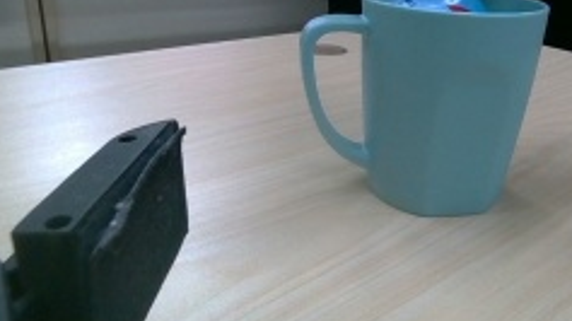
To bring the mug toward the handle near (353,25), should the gripper drag it leftward in the image?
Answer:
yes
The gripper is over the mug and must go to the handle. Which way across the image should it move, left or right?
Answer:
left
